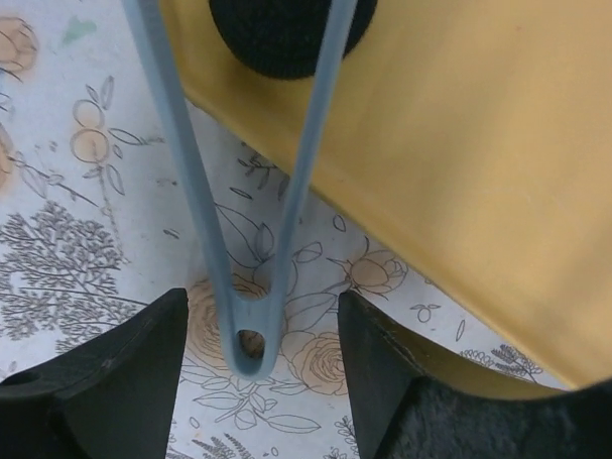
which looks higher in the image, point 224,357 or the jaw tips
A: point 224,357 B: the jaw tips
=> B: the jaw tips
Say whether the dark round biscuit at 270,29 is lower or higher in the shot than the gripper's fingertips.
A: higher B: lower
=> A: higher
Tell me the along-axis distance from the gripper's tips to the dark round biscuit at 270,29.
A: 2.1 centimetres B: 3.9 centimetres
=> B: 3.9 centimetres
